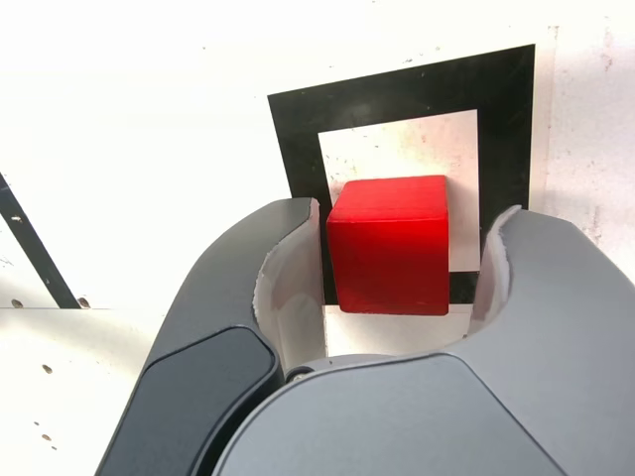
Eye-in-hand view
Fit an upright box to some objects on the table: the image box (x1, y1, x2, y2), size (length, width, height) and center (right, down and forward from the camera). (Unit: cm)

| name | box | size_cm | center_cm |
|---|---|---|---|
| red cube | [326, 176, 449, 315] | [3.9, 3.7, 4.5] | [2.9, 0.0, 14.9] |

